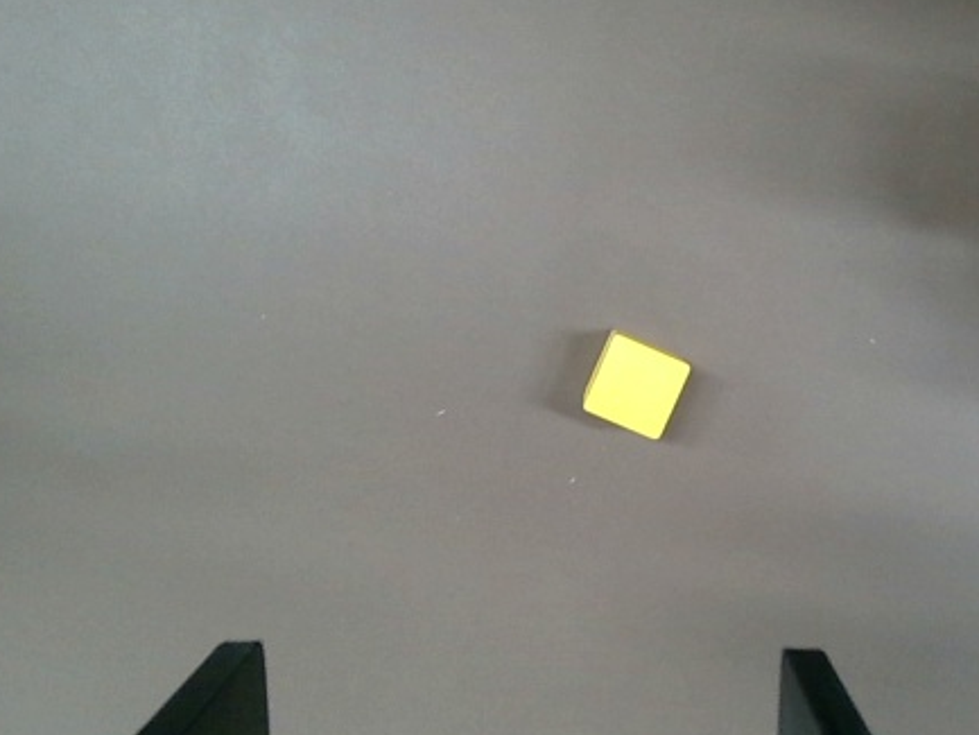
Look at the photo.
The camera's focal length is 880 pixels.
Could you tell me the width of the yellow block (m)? 0.052 m
